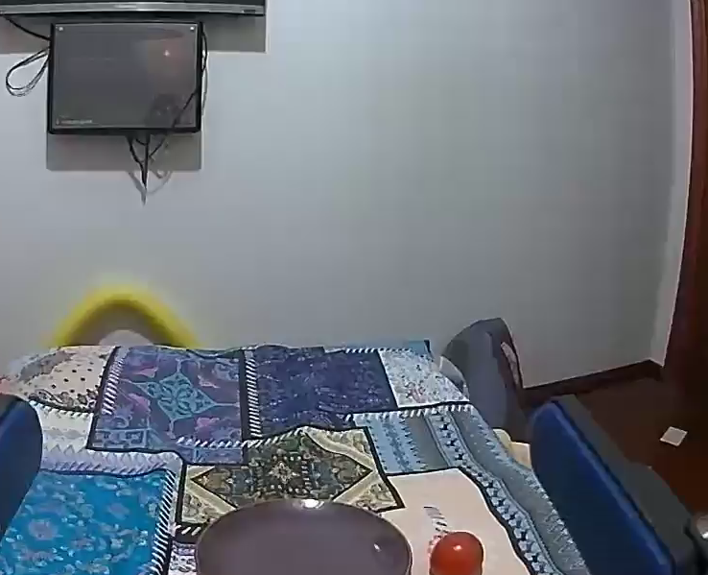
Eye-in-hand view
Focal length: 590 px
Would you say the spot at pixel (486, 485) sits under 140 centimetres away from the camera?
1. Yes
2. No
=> 1
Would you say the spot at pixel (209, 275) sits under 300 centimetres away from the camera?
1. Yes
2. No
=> 1
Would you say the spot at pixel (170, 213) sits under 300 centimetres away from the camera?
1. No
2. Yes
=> 2
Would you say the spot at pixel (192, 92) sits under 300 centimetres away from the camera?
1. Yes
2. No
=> 1
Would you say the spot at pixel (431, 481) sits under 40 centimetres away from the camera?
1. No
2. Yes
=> 1
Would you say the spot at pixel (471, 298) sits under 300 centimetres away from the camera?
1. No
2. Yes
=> 2
